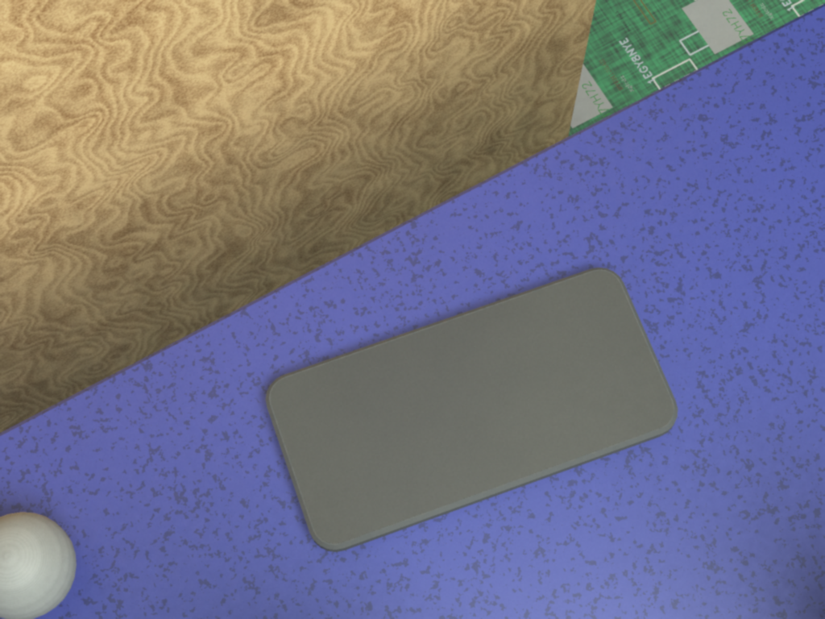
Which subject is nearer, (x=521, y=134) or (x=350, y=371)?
(x=350, y=371)

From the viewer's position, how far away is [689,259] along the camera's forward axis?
0.61m

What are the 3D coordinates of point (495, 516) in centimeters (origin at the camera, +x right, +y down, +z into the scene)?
(3.3, 8.1, 57.4)

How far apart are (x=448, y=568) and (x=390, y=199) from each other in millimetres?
551

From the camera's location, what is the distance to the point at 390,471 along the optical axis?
0.57 meters

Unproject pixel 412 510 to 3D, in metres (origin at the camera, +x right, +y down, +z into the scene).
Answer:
(0.000, 0.077, 0.567)

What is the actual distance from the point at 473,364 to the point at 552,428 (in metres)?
0.04

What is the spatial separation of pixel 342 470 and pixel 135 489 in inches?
3.23

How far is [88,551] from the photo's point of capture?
1.873 ft

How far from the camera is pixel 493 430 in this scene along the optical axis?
1.894 feet

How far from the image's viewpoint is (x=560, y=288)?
59.7 centimetres

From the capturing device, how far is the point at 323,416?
1.903 feet

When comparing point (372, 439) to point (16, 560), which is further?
point (372, 439)

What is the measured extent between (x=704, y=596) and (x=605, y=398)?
0.277 feet

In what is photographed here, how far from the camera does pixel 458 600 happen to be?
0.56 metres

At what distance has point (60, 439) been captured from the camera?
0.59 metres

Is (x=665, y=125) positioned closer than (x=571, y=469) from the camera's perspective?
No
